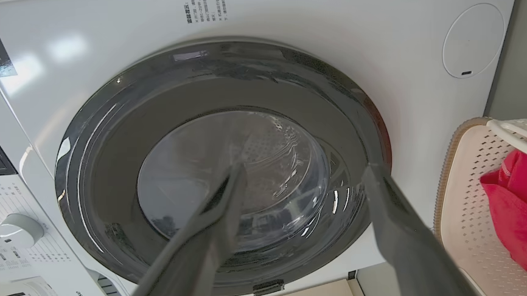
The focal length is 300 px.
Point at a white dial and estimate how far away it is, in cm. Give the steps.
Location: (19, 230)
Edge pixels: (5, 219), (35, 242)
Size in pixels = sqrt((35 - 5)^2 + (242 - 219)^2) = 38 px
Physical size ≈ 5.6 cm
Distance = focal length * physical size / size in pixels = 300 * 5.6 / 38 = 44.2 cm
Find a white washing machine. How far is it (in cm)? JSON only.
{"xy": [306, 70], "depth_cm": 37.2}
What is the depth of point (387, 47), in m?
0.432
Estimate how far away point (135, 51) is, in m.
0.360
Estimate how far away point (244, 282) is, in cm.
58.3
